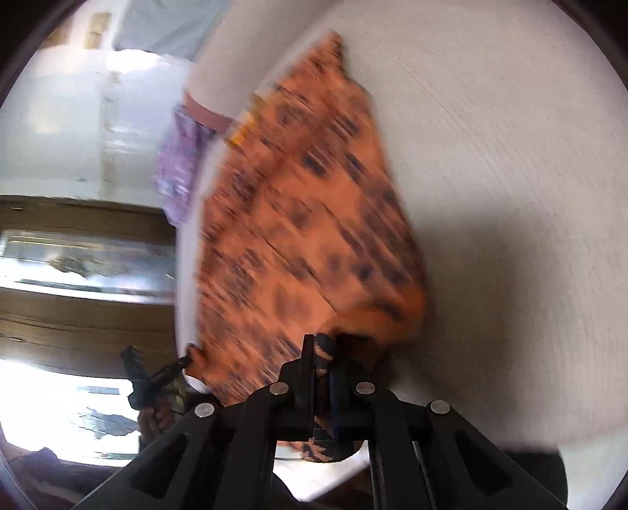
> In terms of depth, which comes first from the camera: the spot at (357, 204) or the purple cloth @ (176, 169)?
the spot at (357, 204)
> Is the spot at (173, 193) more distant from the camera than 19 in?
yep
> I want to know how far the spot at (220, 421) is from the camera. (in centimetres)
about 6.5 cm
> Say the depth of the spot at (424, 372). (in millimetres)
about 121 mm
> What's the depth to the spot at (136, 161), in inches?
about 36.7 in
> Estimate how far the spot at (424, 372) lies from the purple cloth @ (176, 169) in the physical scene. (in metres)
about 0.901 m
